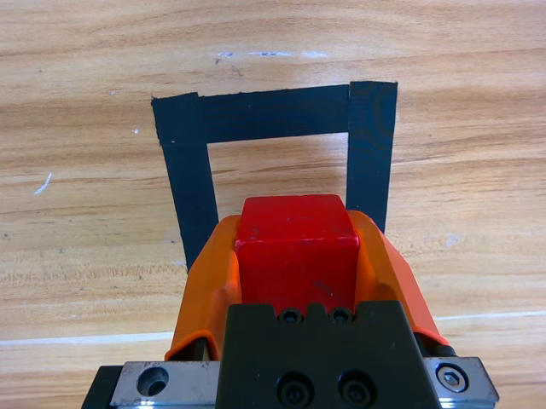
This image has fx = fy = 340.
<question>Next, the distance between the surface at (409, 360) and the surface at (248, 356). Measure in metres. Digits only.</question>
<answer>0.032</answer>
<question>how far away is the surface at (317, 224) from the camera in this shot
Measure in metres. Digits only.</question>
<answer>0.115</answer>
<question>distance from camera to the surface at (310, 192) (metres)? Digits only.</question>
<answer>0.159</answer>
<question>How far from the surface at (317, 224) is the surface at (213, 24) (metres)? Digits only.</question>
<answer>0.087</answer>
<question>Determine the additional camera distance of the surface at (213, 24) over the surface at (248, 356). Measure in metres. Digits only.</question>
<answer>0.061</answer>
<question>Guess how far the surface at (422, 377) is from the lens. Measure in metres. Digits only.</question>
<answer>0.062</answer>
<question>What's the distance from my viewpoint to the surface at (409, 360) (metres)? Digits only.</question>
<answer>0.065</answer>
